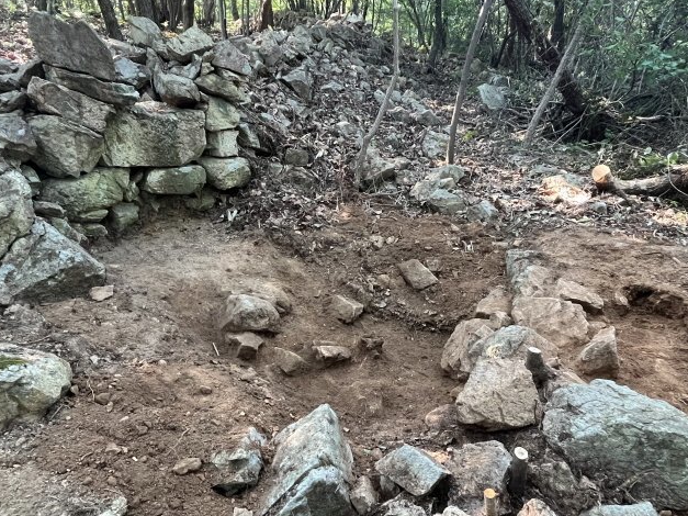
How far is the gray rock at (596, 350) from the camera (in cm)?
302.7
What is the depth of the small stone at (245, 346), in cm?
369.9
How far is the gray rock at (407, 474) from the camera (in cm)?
230.7
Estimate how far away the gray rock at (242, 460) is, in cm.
239.1
